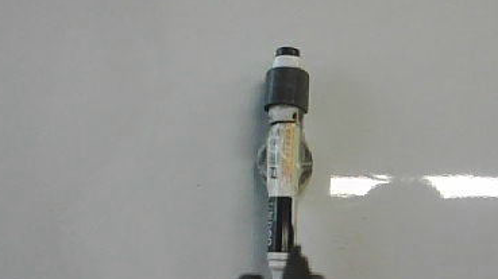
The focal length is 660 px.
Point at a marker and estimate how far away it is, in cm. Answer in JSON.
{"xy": [285, 159], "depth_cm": 34.2}
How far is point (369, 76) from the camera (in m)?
0.370
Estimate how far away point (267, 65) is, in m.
0.371
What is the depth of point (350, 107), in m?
0.368
